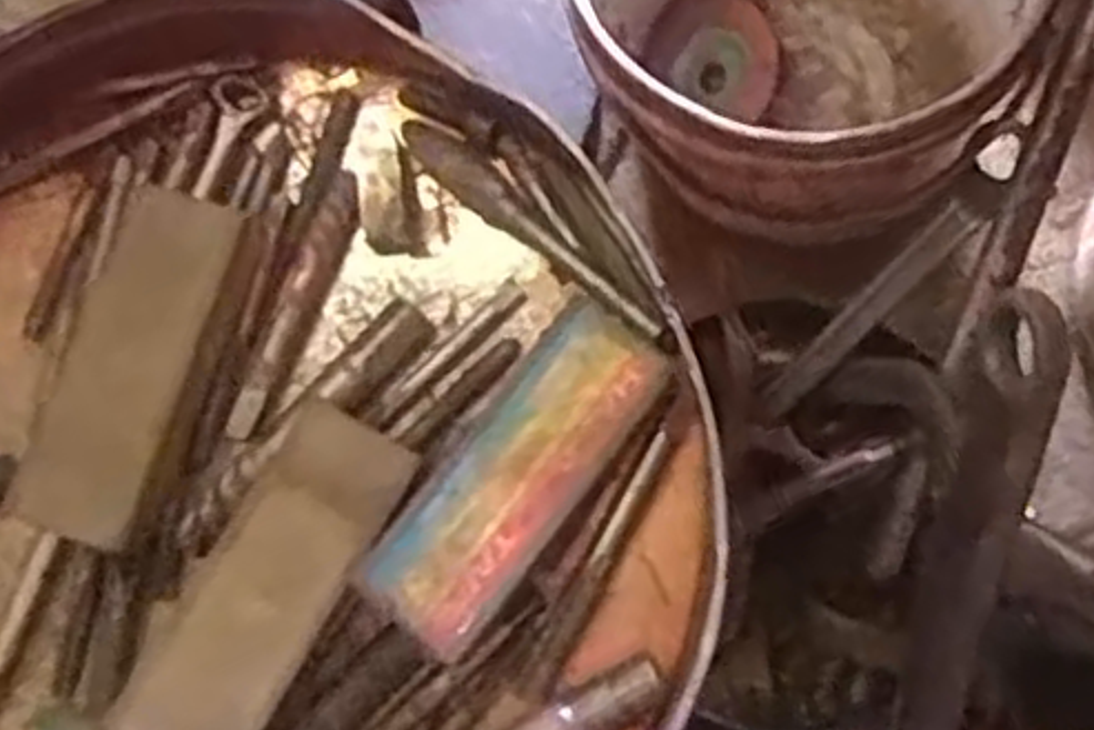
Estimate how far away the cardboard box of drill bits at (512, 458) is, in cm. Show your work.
Endpoints: (626, 331), (399, 627)
Physical size ~ 7.7 cm
Apparent size = sqrt((626 - 399)**2 + (627 - 331)**2) = 373 px
Focal length ~ 1360 px
Depth = focal length * physical size / apparent size = 1360 * 7.7 / 373 = 28.1 cm
